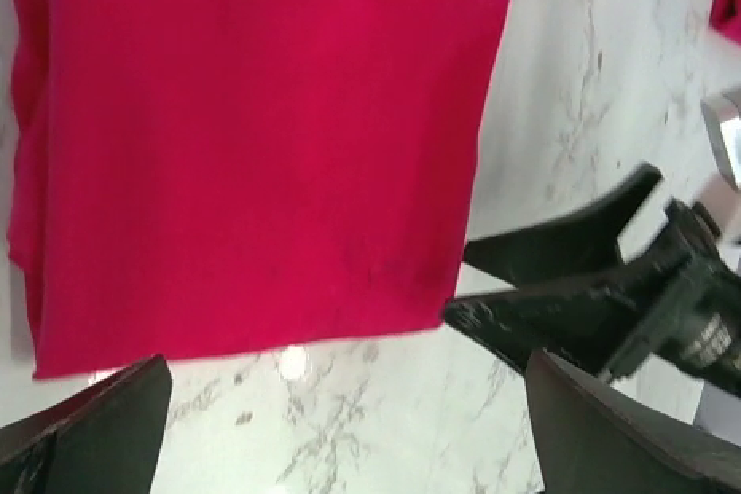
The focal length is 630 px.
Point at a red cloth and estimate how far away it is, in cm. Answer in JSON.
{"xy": [252, 80], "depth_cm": 27.2}
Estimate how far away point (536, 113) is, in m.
0.441
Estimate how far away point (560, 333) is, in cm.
30.7
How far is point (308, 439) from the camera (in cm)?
38.5
